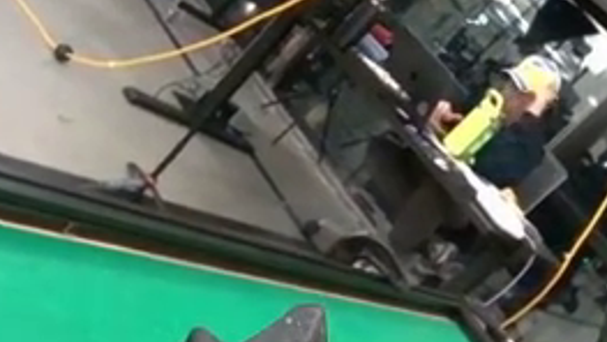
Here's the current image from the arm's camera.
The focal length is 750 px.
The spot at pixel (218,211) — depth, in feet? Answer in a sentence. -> In camera coordinates, the spot at pixel (218,211) has a depth of 9.1 ft.
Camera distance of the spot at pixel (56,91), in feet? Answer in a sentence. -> Seen from the camera, the spot at pixel (56,91) lies at a depth of 8.6 ft.
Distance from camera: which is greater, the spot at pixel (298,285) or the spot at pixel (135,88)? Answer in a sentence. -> From the camera's viewpoint, the farther of the spot at pixel (298,285) and the spot at pixel (135,88) is the spot at pixel (135,88).
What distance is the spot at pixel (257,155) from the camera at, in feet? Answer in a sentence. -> The range from the camera to the spot at pixel (257,155) is 11.5 ft.
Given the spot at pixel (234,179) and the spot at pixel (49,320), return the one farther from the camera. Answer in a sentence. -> For the spot at pixel (234,179) versus the spot at pixel (49,320), the deeper object is the spot at pixel (234,179).
